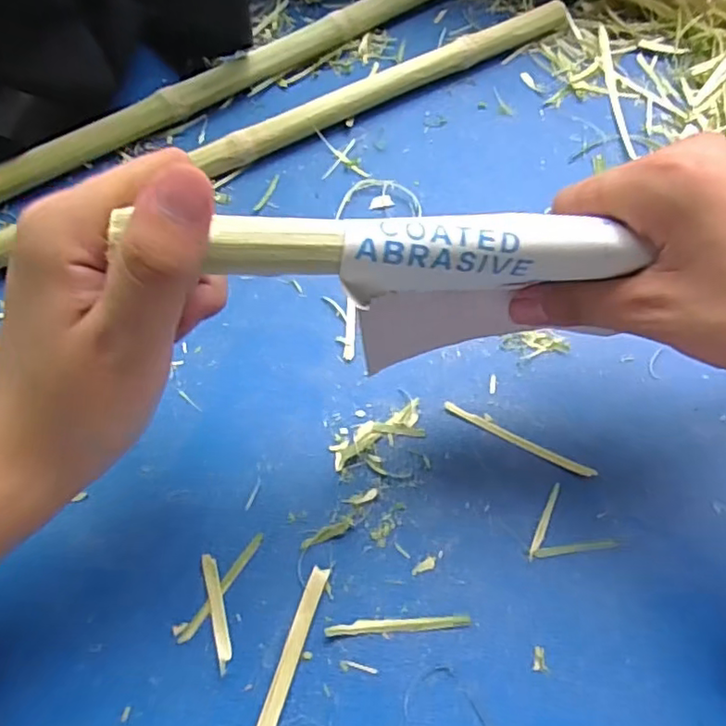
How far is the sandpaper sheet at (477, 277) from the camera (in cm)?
24.6
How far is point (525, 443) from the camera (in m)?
0.31
